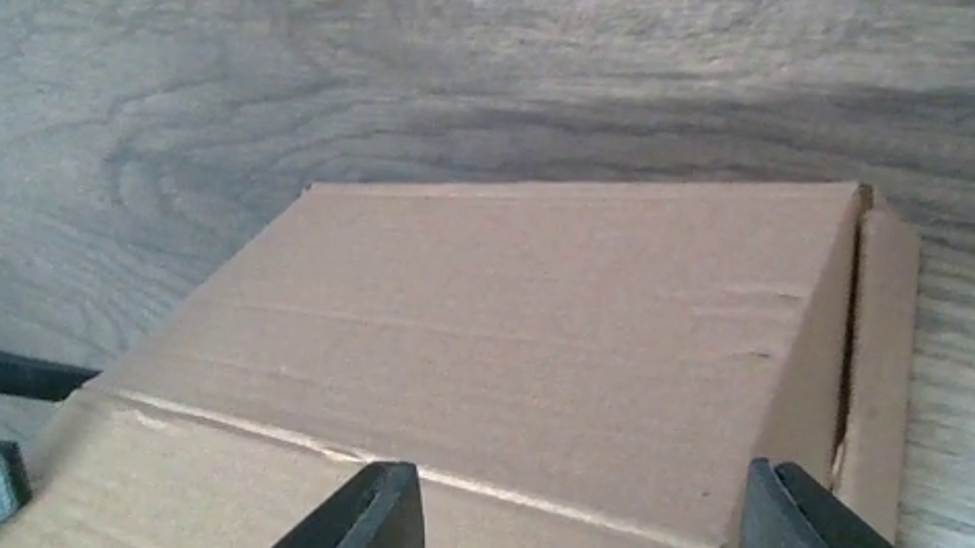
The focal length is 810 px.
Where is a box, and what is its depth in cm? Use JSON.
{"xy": [584, 353], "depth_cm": 15.8}
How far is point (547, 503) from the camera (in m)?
0.133
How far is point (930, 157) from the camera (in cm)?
21.2
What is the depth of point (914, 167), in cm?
21.3
